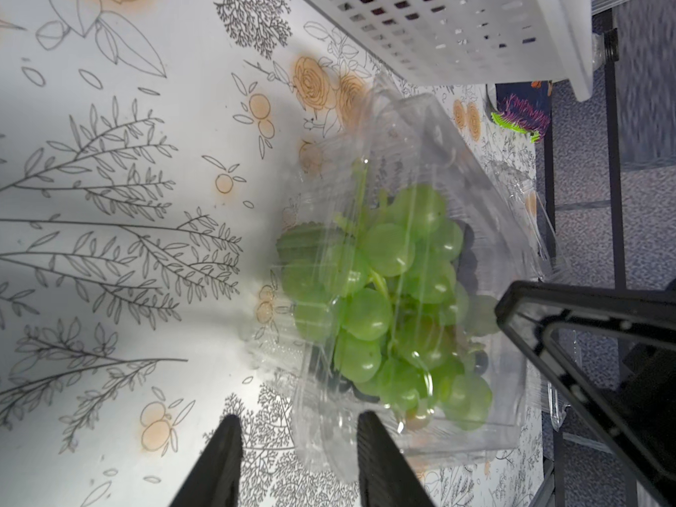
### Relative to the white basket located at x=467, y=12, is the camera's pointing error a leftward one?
yes

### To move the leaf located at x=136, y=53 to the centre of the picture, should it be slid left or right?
right

